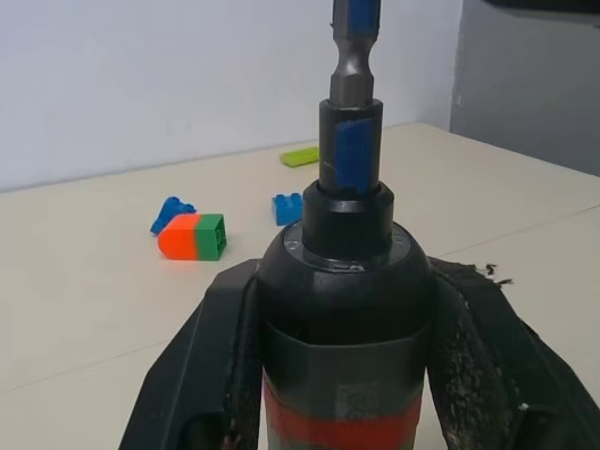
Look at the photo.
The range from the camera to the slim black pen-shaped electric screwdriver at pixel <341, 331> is 73 millimetres.
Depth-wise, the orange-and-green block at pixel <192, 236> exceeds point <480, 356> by 306 millimetres.
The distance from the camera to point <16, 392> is 252 millimetres.
